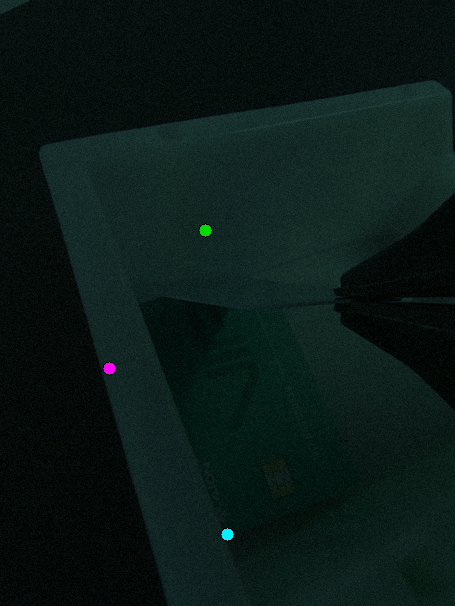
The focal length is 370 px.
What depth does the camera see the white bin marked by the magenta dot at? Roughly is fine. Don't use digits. six centimetres
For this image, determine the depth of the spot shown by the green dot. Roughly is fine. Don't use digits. fourteen centimetres
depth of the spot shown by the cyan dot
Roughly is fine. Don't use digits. eleven centimetres
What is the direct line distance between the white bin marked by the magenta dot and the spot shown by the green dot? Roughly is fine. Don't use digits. eight centimetres
